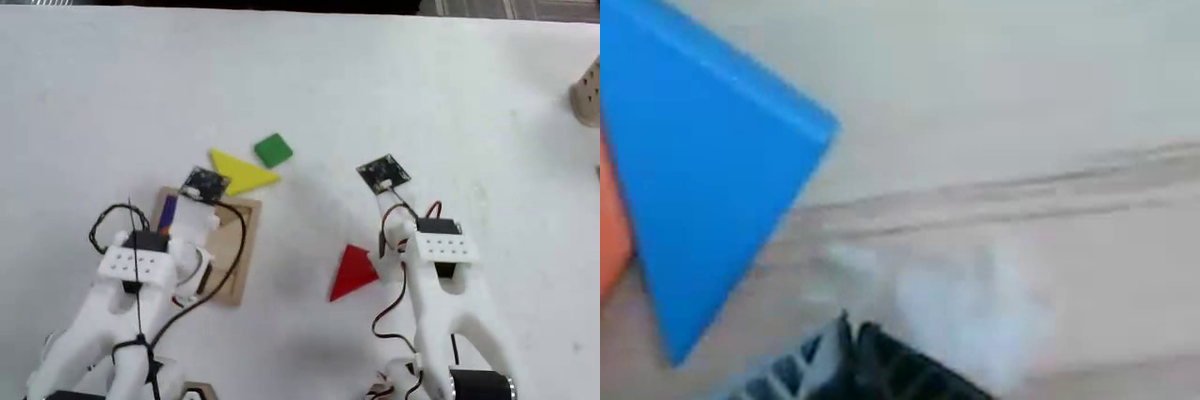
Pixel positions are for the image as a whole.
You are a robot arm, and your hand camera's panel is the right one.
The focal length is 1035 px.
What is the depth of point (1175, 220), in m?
0.119
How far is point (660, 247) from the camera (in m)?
0.115
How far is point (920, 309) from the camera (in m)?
0.124
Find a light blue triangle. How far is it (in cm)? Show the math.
Pixel: (695, 138)
Opposite edges: (612, 159), (815, 104)
Size in the image = √((815 − 612)² + (159 − 104)²) = 210 px
Actual size ≈ 2.2 cm
Distance from the camera = focal length × actual size ÷ size in the image = 1035 × 2.2 ÷ 210 = 10.8 cm
